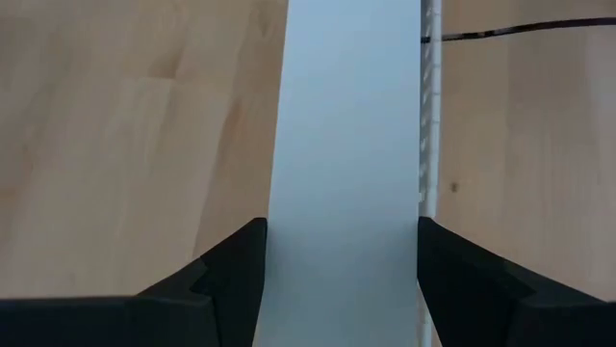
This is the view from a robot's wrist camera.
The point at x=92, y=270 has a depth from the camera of 8 inches.
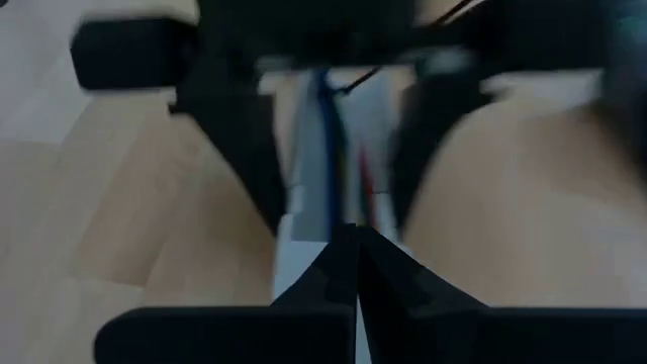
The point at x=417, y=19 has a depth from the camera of 5 inches.
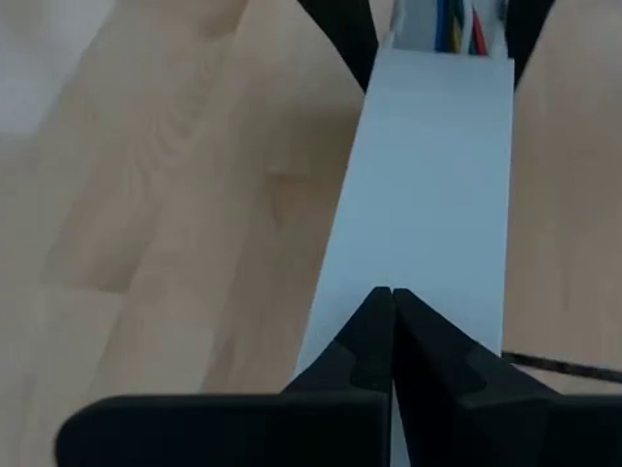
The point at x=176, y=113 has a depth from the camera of 9 inches.
